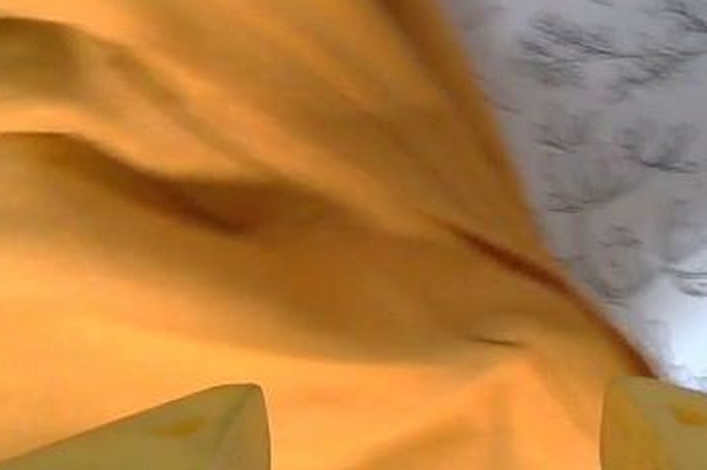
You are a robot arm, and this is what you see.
Would the gripper have to move left or right to meet the orange cloth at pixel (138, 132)?
For alignment with the orange cloth, the direction of travel is left.

In the direction the gripper is pointing, how far off is the orange cloth?
The approach depth from the fingertips to the orange cloth is about 6.7 centimeters.

